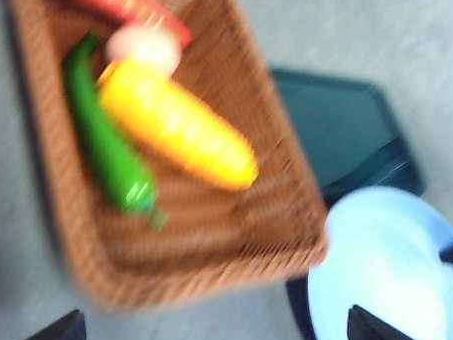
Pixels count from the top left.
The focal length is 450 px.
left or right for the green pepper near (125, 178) left
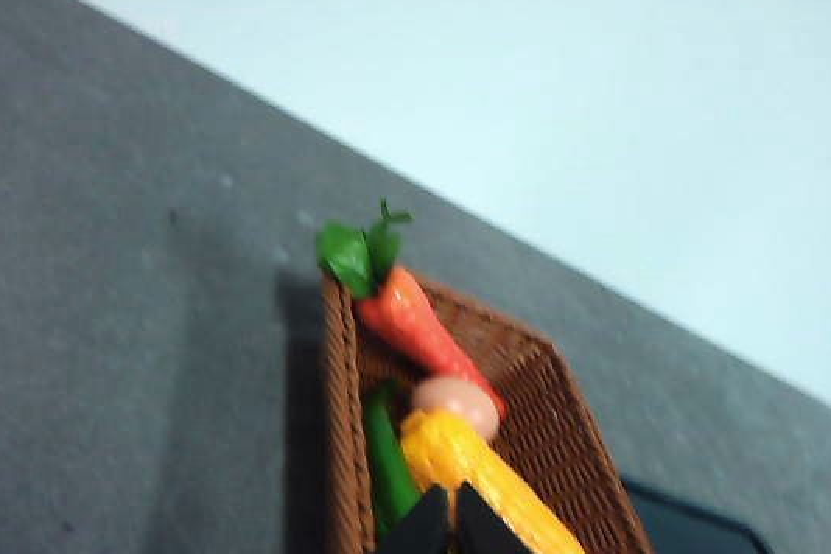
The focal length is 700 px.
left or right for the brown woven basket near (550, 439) right
